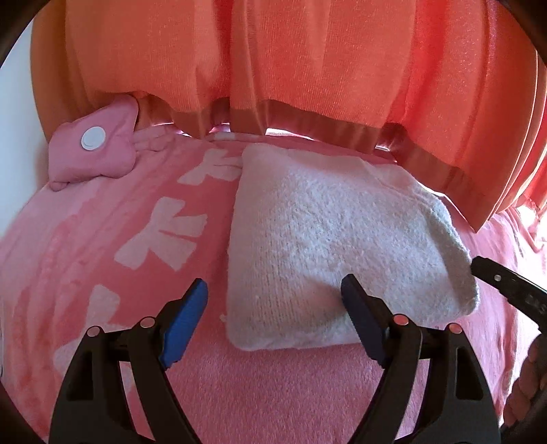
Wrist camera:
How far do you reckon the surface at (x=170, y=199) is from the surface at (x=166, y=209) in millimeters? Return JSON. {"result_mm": 17}
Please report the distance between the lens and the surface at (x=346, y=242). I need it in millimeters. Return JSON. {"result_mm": 141}
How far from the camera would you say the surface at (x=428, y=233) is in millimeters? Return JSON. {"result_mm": 156}
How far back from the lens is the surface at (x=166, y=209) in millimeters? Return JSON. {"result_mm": 233}
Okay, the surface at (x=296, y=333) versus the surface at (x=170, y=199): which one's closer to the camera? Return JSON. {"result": "surface at (x=296, y=333)"}
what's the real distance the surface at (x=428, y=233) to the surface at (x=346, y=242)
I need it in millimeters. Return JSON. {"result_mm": 92}
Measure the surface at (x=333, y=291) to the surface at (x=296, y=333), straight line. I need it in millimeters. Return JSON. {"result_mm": 32}
